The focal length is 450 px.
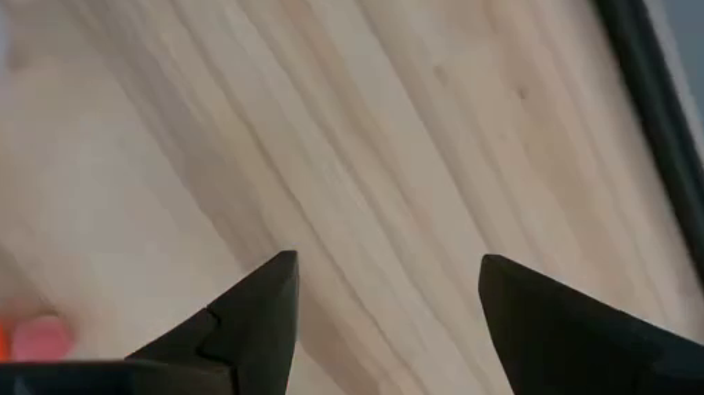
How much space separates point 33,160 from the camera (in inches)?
9.88

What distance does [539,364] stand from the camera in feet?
0.275

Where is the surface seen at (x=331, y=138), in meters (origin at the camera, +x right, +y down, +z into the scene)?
(-0.013, -0.037, 0.279)

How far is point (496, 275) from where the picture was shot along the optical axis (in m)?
0.099

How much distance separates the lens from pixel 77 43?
24.4cm

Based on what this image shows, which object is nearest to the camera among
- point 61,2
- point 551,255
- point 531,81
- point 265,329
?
point 265,329

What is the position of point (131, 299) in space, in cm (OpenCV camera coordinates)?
(-13.8, 6.4, 27.6)

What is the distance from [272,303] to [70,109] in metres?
0.236

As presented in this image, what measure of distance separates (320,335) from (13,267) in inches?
7.57

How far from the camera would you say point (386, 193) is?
29.3 cm

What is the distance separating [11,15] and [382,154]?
221 mm

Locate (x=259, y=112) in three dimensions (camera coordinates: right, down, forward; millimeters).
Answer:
(-56, -51, 269)

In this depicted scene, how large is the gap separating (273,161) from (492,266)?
19.4cm

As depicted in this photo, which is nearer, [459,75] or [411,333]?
[459,75]

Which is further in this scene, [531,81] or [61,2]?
[531,81]

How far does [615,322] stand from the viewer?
72 millimetres

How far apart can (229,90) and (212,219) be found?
0.079 m

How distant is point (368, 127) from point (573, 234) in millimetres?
171

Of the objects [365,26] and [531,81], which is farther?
[531,81]

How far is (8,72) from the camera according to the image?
0.240 meters

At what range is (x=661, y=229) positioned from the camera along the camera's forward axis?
0.339 meters

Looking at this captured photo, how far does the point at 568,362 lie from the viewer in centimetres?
7.6

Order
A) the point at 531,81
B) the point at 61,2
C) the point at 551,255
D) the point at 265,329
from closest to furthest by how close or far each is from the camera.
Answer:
the point at 265,329
the point at 61,2
the point at 531,81
the point at 551,255
